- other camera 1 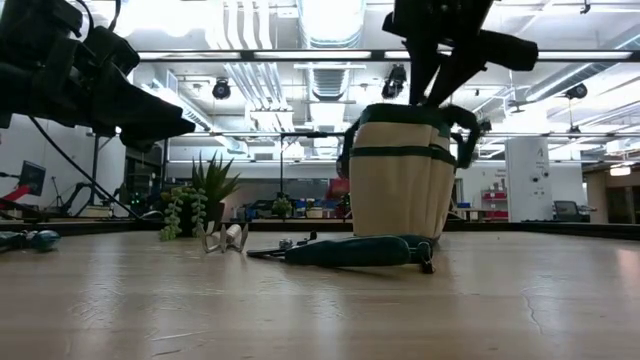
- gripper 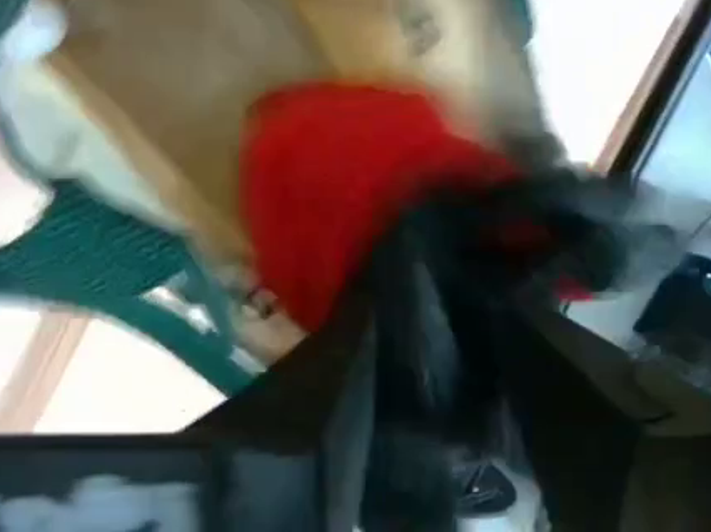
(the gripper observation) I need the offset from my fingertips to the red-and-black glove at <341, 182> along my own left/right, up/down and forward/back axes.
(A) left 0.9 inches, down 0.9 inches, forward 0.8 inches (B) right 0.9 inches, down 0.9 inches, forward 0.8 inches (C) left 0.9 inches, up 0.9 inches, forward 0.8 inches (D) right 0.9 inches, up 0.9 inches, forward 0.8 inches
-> (C) left 0.9 inches, up 0.9 inches, forward 0.8 inches
